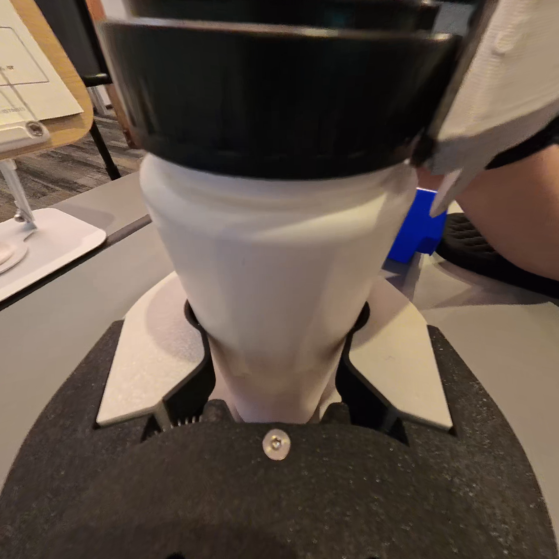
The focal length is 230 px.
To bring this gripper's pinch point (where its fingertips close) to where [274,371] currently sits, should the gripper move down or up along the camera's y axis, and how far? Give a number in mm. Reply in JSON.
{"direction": "down", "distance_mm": 42}

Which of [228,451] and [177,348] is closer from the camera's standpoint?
[228,451]

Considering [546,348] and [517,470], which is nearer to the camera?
[517,470]

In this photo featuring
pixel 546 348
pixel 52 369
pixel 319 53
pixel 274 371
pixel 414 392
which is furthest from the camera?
pixel 546 348

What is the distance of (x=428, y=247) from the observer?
0.274 m

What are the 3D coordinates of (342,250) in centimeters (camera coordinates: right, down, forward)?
(1.3, -0.6, 4.9)

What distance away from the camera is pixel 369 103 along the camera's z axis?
0.036 m

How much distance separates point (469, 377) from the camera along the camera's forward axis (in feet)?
0.226

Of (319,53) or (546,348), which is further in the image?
(546,348)

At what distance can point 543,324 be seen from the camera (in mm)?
249

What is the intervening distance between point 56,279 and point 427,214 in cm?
43.0

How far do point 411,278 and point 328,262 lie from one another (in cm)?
28.7

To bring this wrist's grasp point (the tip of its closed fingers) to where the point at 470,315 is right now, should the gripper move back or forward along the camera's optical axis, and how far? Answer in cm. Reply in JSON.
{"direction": "forward", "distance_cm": 11.0}

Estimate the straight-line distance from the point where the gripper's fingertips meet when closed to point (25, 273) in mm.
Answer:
324

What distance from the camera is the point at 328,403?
189 millimetres

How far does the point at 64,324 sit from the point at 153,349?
23.8 centimetres

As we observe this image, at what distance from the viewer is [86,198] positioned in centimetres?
40.8

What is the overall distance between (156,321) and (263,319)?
0.149ft

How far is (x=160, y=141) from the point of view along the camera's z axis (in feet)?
0.136

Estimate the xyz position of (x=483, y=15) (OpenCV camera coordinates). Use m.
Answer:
(0.031, -0.040, 0.035)

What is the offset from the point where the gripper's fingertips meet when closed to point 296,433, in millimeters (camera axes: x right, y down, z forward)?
(5, 41, -93)

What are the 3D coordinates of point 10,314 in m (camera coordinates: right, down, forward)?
(-0.277, 0.036, 0.241)

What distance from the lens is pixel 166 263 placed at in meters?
0.300

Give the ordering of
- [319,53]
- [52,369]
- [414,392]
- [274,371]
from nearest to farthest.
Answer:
[319,53]
[414,392]
[274,371]
[52,369]

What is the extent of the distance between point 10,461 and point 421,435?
0.257 meters

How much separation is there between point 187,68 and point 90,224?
0.416m

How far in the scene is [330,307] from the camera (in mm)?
64
